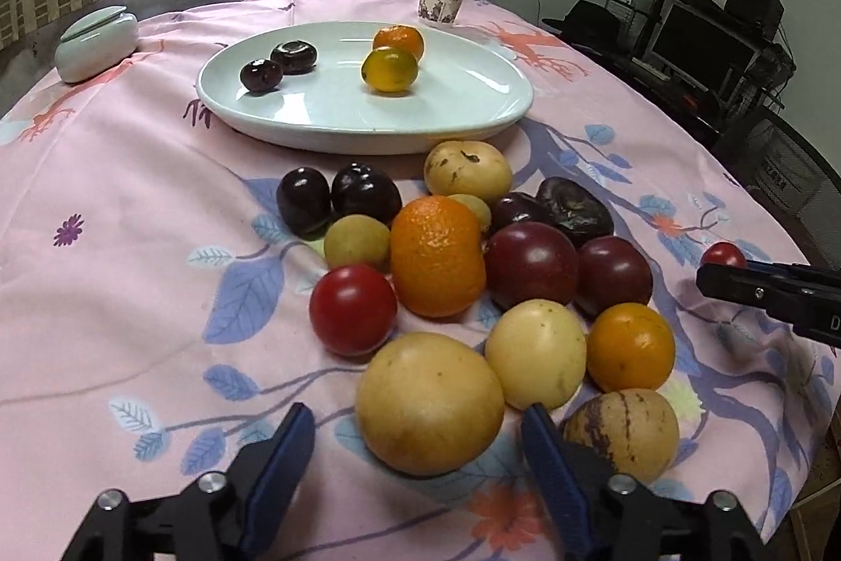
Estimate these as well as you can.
To be placed on the white plate at pixel (465, 94), does the dark purple fruit at pixel (304, 194) have to go down or up in the frame?
A) down B) up
Answer:
B)
Relative to the white plate at pixel (465, 94), which way is the pink patterned cloth at pixel (115, 278) in the photo: right or left?
A) left B) right
Answer:
A)
What horizontal direction, left or right, takes the pink patterned cloth at pixel (115, 278) to the dark purple fruit at pixel (304, 194) in this picture?
A) left B) right
Answer:
B)
Given the pink patterned cloth at pixel (115, 278), is the large pale-yellow round fruit at pixel (428, 406) left or right of it in the image?
A) right B) left
Answer:
A)
Does the large pale-yellow round fruit at pixel (428, 406) have a width larger than 3 in?
A) Yes B) No
Answer:
B)
